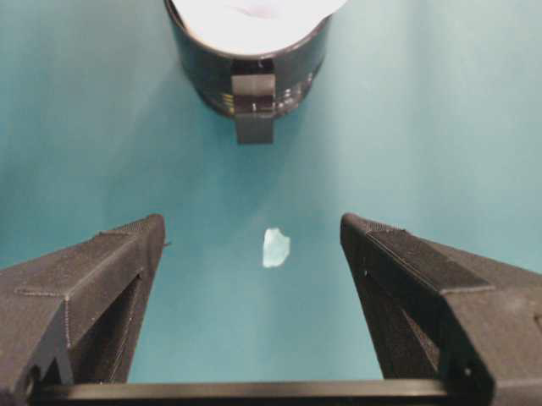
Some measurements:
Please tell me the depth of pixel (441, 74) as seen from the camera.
approx. 10.9 inches
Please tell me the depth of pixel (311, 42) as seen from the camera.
approx. 8.2 inches
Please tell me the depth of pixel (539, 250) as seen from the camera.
approx. 9.8 inches
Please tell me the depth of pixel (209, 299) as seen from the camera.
approx. 9.6 inches
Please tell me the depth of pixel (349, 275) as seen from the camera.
approx. 9.7 inches
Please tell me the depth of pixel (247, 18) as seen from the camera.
approx. 7.5 inches
